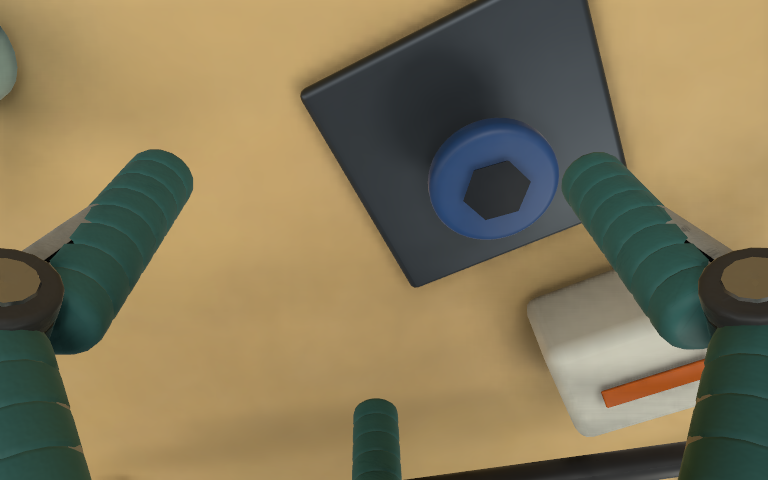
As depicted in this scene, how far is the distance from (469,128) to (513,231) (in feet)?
0.167

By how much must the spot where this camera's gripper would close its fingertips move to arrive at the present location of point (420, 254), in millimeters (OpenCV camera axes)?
(21, -2, 140)

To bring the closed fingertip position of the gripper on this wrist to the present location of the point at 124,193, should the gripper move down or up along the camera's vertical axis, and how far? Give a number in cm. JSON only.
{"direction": "up", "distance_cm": 1.8}

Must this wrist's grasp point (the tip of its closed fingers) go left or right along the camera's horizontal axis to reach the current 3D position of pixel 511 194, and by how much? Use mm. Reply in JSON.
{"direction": "right", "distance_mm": 53}

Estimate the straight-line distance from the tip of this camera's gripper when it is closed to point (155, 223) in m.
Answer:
0.055

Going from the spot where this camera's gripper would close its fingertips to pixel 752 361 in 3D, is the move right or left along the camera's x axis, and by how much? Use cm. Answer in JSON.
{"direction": "right", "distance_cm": 4.7}

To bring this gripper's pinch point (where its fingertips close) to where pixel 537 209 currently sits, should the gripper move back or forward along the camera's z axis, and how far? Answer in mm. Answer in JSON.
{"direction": "forward", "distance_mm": 87}

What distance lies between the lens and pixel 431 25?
209 mm

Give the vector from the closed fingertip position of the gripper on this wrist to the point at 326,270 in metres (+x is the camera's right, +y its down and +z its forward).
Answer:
(-0.030, 0.008, 0.154)

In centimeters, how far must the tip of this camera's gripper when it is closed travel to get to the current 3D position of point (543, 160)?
10.7

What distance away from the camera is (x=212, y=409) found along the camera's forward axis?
0.347m

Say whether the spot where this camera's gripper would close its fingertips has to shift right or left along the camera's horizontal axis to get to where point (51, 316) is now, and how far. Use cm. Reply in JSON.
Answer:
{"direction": "left", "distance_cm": 4.3}

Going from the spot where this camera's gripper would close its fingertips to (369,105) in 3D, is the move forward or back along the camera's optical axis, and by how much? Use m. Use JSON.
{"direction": "forward", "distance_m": 0.095}

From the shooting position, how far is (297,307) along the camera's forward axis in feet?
0.979

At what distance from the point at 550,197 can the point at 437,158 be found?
2.00 inches

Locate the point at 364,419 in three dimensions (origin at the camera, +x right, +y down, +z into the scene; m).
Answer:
(-0.006, 0.053, 0.152)

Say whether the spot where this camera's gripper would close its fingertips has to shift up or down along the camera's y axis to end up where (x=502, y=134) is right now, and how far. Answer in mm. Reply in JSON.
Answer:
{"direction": "up", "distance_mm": 50}

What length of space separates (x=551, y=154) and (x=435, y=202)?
50mm

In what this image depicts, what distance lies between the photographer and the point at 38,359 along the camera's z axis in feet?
0.211

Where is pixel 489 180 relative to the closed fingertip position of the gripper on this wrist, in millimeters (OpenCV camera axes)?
(44, -33, 75)
